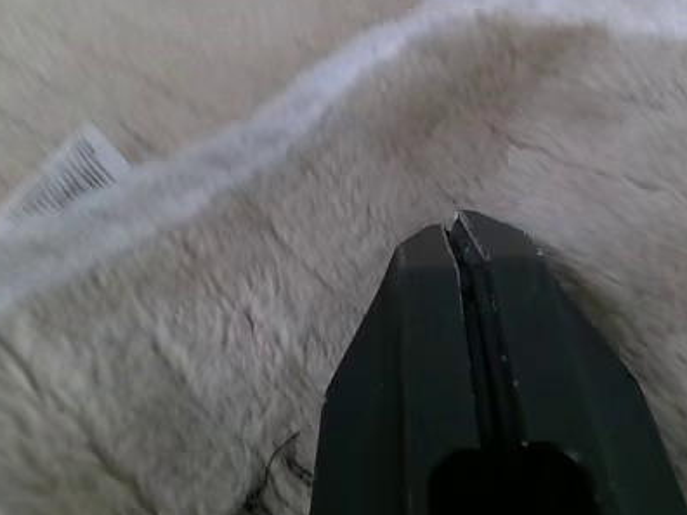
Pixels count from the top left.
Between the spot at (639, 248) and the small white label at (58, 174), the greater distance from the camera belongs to the small white label at (58, 174).
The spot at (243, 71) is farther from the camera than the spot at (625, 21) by 2.3 cm.
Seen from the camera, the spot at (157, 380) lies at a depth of 8.7 cm.
